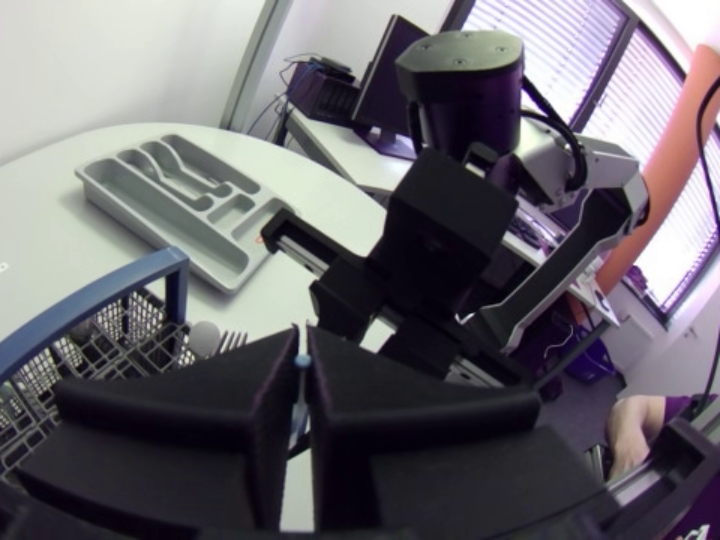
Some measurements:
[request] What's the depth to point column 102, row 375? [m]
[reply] 0.198m
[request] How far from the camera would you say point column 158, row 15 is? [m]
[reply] 0.571m
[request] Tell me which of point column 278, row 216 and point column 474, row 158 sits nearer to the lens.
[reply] point column 474, row 158
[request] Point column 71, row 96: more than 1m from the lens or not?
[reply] no
